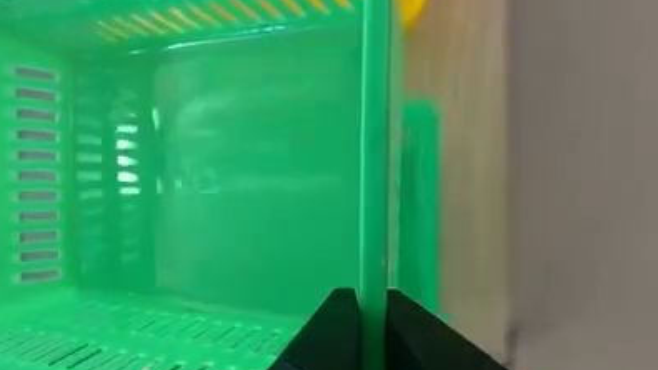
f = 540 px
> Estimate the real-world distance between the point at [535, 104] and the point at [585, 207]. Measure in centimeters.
It's about 6.5 centimeters.
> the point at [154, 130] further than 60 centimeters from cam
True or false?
false
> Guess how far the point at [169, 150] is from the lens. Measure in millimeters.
About 259 millimeters from the camera.
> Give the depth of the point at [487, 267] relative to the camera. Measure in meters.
0.277 meters or so.
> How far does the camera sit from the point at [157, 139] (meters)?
It's 0.261 meters away.
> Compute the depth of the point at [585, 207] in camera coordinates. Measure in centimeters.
Around 30.2 centimeters.
